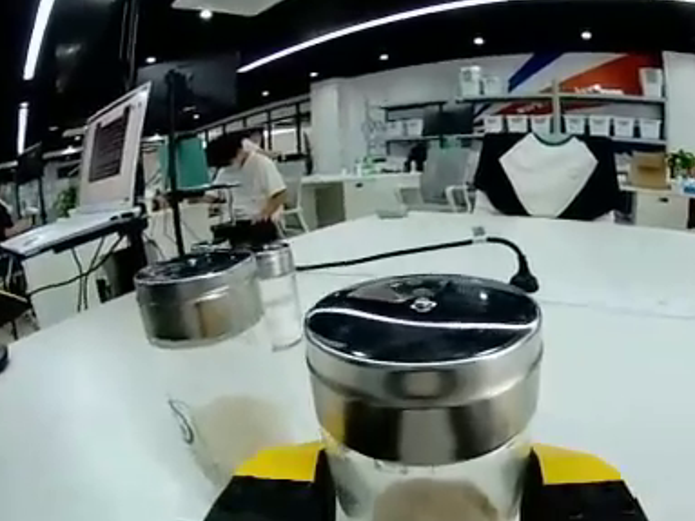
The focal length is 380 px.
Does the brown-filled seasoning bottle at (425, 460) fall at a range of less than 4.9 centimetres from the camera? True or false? false
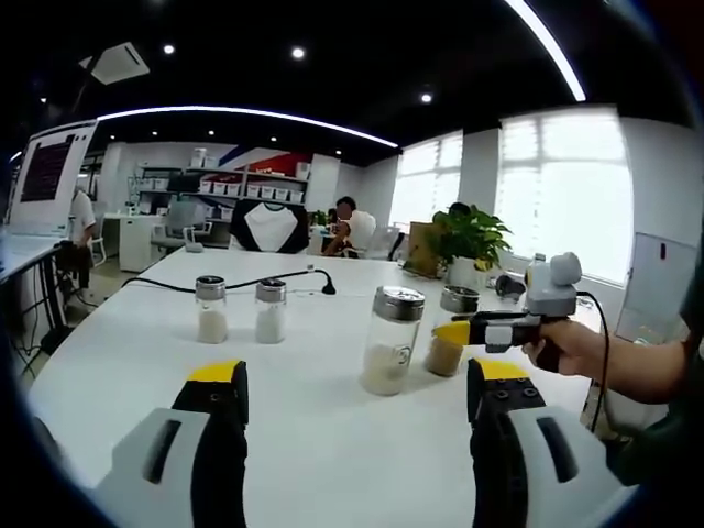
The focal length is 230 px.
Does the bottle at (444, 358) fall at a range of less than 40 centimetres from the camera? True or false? true
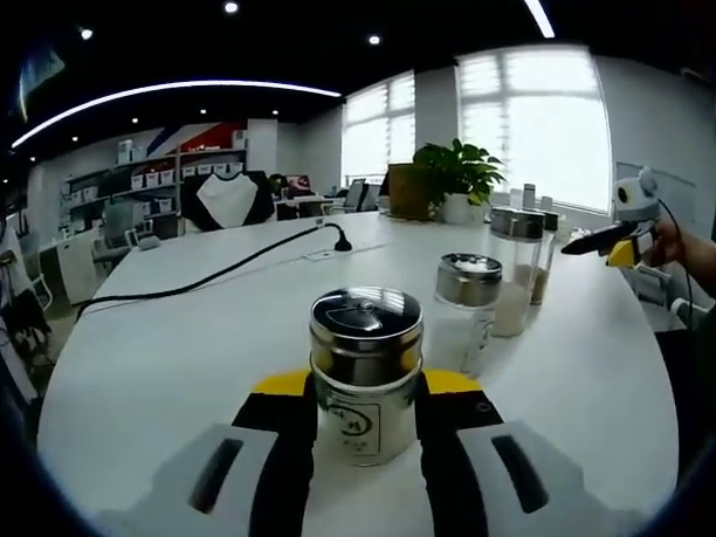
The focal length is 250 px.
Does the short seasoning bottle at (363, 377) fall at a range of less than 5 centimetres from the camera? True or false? false
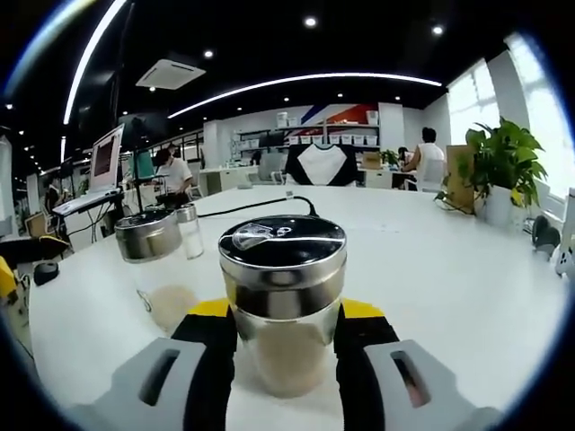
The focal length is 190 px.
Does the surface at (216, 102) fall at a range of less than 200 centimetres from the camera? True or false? false
